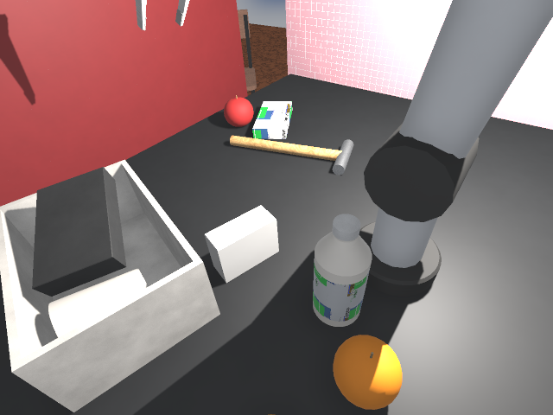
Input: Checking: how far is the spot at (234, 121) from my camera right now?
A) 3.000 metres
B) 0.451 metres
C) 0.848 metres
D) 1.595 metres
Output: C)
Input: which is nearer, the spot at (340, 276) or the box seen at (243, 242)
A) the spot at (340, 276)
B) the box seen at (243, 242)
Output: A)
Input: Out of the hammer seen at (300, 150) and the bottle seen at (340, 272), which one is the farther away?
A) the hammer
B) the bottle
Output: A)
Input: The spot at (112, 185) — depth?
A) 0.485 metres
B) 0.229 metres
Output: A)
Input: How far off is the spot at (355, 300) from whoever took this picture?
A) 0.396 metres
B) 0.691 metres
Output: A)
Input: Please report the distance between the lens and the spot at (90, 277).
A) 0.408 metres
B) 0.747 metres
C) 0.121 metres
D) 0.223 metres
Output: A)
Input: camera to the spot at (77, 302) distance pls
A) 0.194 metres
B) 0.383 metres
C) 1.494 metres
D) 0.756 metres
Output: B)
